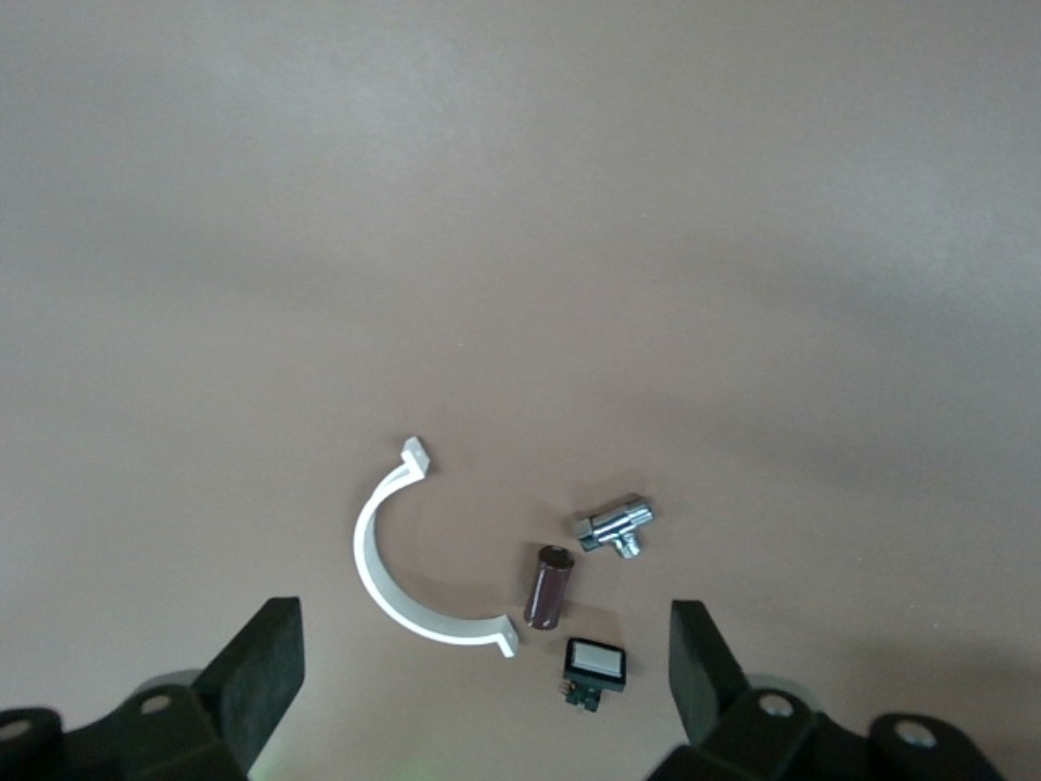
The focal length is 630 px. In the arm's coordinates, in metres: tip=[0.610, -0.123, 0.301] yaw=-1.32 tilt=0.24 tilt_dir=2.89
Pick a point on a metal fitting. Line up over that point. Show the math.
Metal fitting: at (612, 527)
Where the gripper would land: (559, 360)
Gap right in the image: about 0.040 m
Gap up in the image: about -0.125 m
Image right, in the arm's axes = (cos(yaw), sin(yaw)) = (cos(-1.32), sin(-1.32)) = (0.248, -0.969)
Image up, in the arm's axes = (-sin(yaw), cos(yaw)) = (0.969, 0.248)
Move = gap right * image right + gap up * image up = 0.040 * (0.248, -0.969) + (-0.125) * (0.969, 0.248) = (-0.111, -0.070) m
Target = tip + move = (0.610, -0.123) + (-0.111, -0.070) = (0.499, -0.193) m
Length of the move = sqrt((-0.111)^2 + (-0.070)^2) = 0.131 m
Lined up to begin with (within 0.02 m)? 0.131 >= 0.02, so no
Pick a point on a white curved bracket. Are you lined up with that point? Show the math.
White curved bracket: at (399, 606)
Where the gripper would land: (559, 360)
Gap right in the image: about -0.134 m
Gap up in the image: about -0.209 m
Image right, in the arm's axes = (cos(yaw), sin(yaw)) = (cos(-1.32), sin(-1.32)) = (0.248, -0.969)
Image up, in the arm's axes = (-sin(yaw), cos(yaw)) = (0.969, 0.248)
Move = gap right * image right + gap up * image up = -0.134 * (0.248, -0.969) + (-0.209) * (0.969, 0.248) = (-0.236, 0.078) m
Target = tip + move = (0.610, -0.123) + (-0.236, 0.078) = (0.374, -0.045) m
Length of the move = sqrt((-0.236)^2 + 0.078^2) = 0.249 m
Lined up (within 0.02 m)? 0.249 >= 0.02, so no
